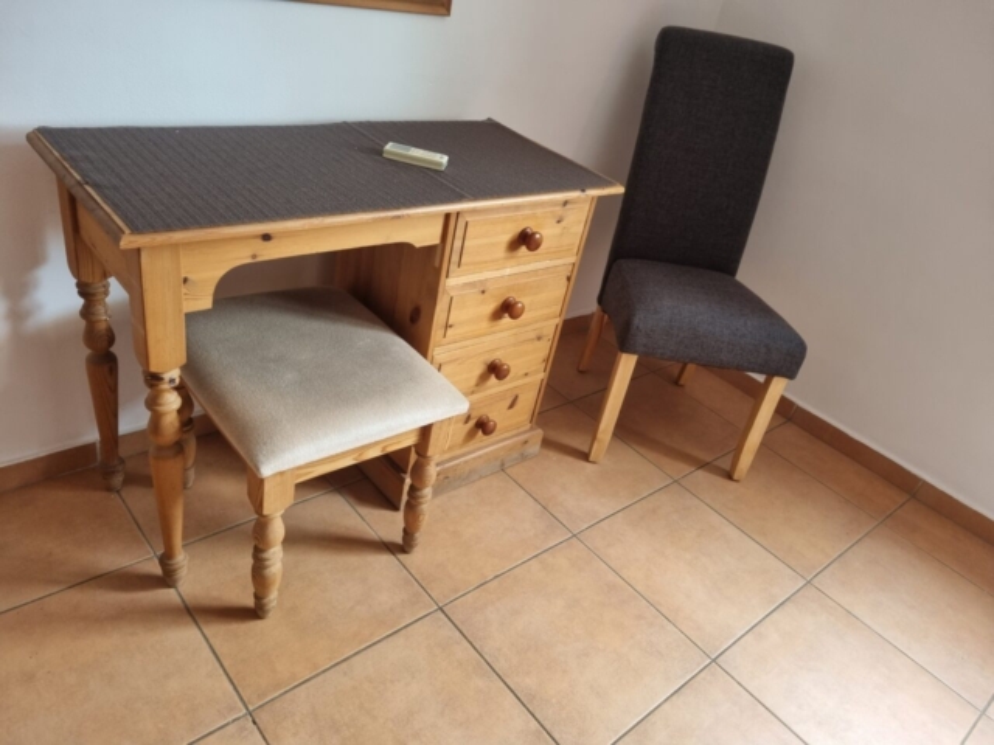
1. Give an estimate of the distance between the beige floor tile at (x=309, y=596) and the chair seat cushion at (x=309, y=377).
Best guess: 42.1 centimetres.
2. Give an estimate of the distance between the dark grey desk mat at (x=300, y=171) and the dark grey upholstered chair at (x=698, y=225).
Best guess: 108.0 centimetres.
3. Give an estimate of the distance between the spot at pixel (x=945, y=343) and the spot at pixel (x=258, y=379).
Best guess: 155.0 centimetres.
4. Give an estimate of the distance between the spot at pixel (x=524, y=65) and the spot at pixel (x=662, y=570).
Best guess: 109.5 centimetres.
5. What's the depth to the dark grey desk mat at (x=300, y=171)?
165.5 centimetres.
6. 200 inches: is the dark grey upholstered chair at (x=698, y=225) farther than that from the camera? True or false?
false
